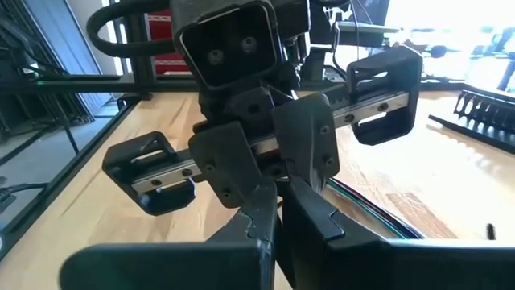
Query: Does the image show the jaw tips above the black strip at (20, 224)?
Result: yes
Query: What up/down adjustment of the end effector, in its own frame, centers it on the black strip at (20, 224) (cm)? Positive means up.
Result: -7.7
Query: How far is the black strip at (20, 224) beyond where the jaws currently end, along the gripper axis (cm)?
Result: 7.6
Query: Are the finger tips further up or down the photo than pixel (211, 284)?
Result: up
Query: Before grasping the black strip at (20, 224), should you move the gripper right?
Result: no
